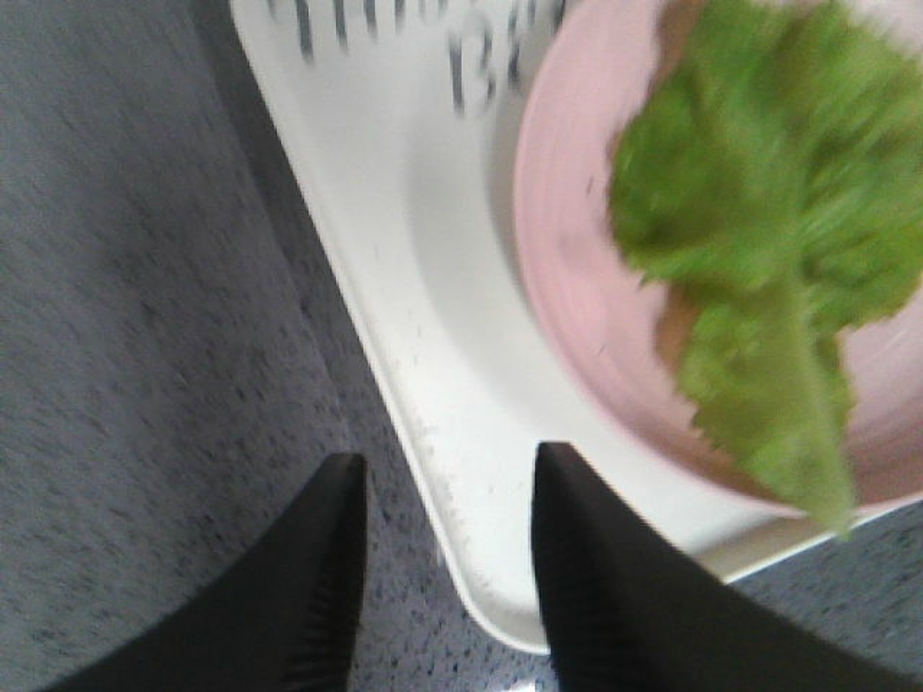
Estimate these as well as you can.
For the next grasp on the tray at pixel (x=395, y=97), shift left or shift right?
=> Left
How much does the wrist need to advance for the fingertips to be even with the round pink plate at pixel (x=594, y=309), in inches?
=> Approximately 4.8 in
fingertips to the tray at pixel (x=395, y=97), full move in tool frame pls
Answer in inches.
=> Left: 0.6 in, up: 2.0 in, forward: 6.3 in
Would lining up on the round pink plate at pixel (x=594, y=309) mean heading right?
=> Yes
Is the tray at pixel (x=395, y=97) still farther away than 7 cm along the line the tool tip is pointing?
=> Yes
